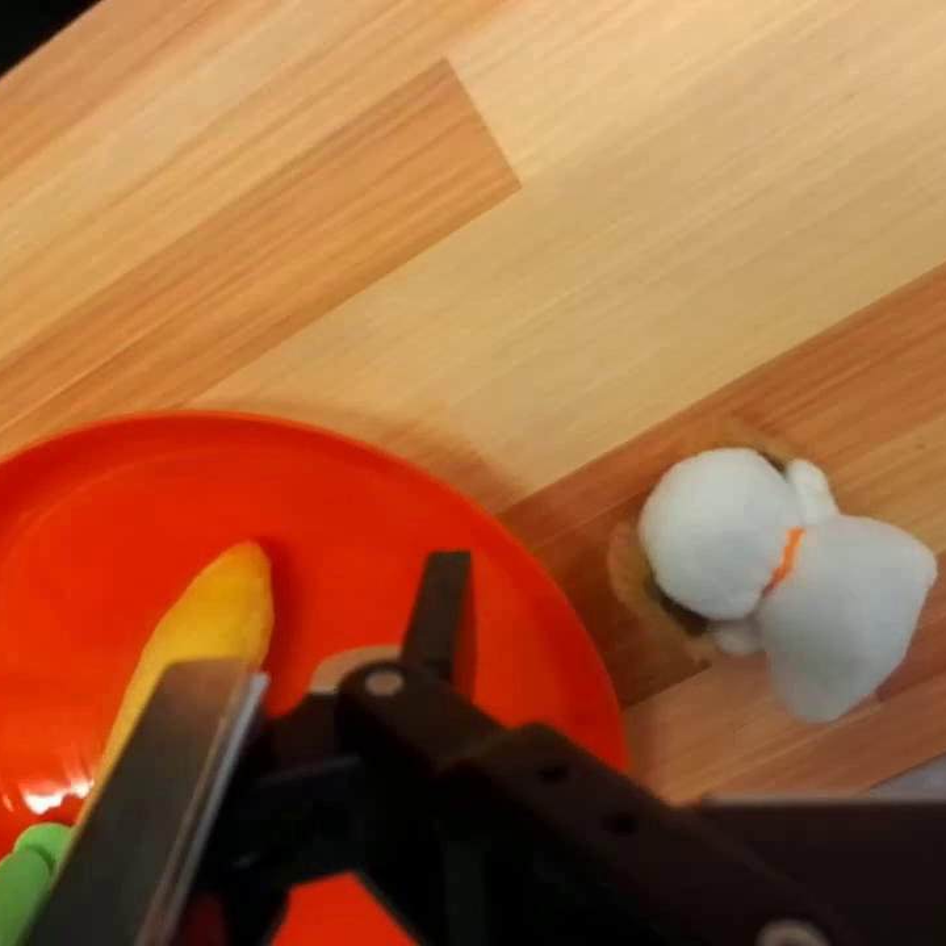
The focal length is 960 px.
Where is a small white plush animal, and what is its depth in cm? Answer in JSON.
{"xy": [806, 576], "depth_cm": 19.4}
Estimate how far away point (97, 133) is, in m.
0.206
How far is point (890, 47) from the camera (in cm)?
19.3
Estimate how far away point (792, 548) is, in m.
0.195
